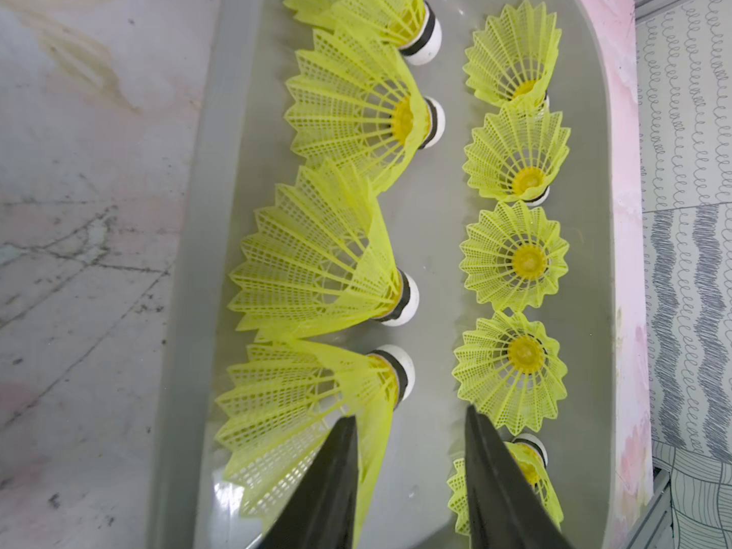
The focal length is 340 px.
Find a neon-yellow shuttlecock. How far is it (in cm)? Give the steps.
Location: (512, 55)
Opposite edges: (472, 46), (556, 60)
Apparent span = √((556 - 472)² + (60 - 46)²) = 85 px
Actual span ≈ 5.9 cm
Depth = focal length × actual span / apparent span = 340 × 5.9 / 85 = 23.6 cm
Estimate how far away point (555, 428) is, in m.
0.247
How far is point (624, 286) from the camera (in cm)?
44.8
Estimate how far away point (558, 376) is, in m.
0.187
